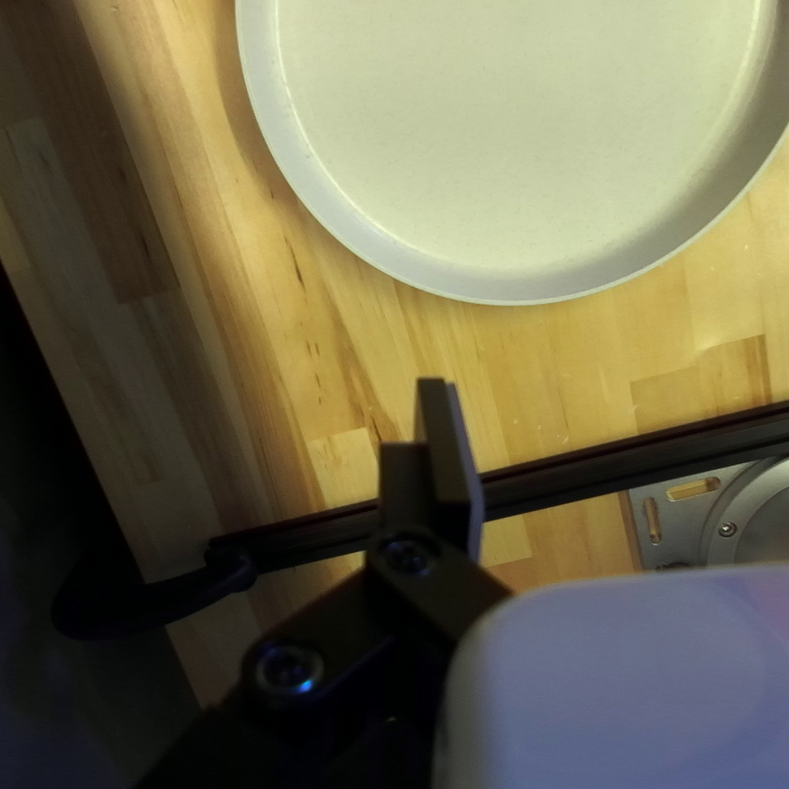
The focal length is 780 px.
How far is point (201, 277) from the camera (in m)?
0.393
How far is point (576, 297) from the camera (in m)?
0.391
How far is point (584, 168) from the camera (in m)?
0.364
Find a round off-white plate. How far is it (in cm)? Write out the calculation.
Location: (518, 141)
Opposite edges: (272, 151), (772, 151)
Apparent size = 772 - 272 = 500 px
True size ≈ 22.4 cm
Distance from the camera = focal length · true size / apparent size = 780 · 22.4 / 500 = 34.9 cm
